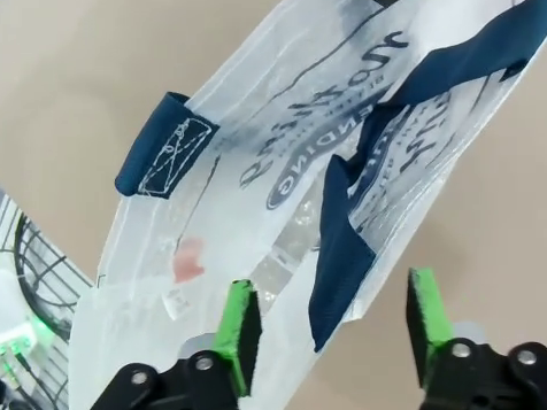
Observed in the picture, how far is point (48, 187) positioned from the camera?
45.2 cm

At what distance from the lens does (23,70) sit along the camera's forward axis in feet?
1.59

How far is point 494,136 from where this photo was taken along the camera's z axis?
1.120 ft

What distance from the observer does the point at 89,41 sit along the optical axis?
45.8 cm

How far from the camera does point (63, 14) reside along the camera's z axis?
475 mm

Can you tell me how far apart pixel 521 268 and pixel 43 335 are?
27.82 inches

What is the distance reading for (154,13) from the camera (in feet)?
1.44

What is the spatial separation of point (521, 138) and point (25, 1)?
0.66m

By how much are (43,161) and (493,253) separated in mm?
501

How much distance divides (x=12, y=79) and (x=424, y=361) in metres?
0.60

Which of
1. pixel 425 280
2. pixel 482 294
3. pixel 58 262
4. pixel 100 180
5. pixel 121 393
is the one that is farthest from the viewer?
pixel 58 262

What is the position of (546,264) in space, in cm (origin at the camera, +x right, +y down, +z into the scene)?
(24.7, 5.3, 32.1)

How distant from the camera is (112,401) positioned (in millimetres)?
88

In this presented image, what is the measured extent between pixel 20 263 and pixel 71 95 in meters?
0.35

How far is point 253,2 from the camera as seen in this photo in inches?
16.19

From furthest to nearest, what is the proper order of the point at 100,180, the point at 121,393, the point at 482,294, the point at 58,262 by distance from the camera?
the point at 58,262
the point at 100,180
the point at 482,294
the point at 121,393

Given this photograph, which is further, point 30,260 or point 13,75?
point 30,260

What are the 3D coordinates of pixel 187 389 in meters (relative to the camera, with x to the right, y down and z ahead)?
(-0.020, 0.044, 0.093)

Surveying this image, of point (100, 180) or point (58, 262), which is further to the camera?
point (58, 262)

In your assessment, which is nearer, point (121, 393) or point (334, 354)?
point (121, 393)

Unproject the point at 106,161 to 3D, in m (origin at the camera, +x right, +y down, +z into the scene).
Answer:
(-0.183, -0.048, 0.435)

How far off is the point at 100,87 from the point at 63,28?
0.13m

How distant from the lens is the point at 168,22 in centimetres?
43.3
